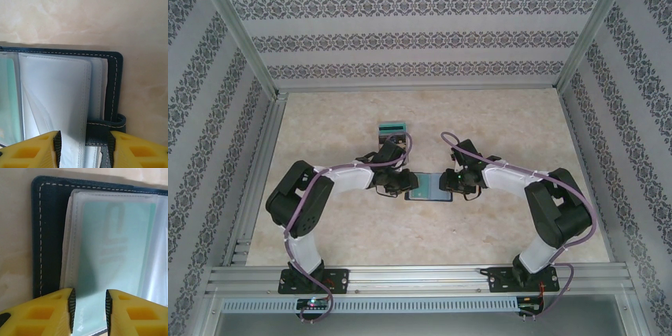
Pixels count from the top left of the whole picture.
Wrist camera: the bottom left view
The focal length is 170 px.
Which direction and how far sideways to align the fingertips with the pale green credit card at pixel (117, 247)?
1.6 cm right

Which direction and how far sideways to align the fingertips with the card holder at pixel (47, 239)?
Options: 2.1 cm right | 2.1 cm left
2.1 cm left

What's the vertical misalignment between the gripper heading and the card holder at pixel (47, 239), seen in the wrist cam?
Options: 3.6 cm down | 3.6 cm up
3.6 cm up

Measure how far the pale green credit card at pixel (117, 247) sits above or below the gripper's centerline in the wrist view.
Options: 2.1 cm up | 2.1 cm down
2.1 cm up

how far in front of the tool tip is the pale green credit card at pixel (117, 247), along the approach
1.8 cm

